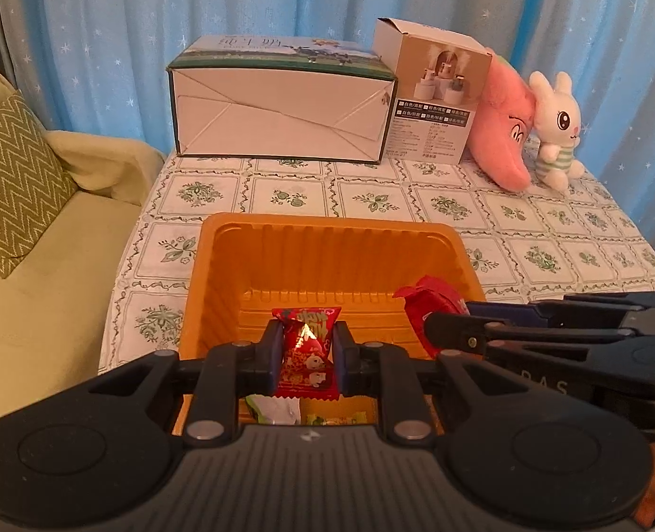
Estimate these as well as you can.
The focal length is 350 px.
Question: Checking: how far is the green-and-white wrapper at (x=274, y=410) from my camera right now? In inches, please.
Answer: approx. 8.5 inches

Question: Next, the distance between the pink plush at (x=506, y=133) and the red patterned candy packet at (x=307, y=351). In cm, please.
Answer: approx. 47.9 centimetres

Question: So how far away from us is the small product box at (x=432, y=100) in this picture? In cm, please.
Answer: approx. 41.9 centimetres

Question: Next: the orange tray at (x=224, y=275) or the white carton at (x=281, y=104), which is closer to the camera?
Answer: the orange tray

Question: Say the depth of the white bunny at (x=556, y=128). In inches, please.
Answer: approx. 17.0 inches

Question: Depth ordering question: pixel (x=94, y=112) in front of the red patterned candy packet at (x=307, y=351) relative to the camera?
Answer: no

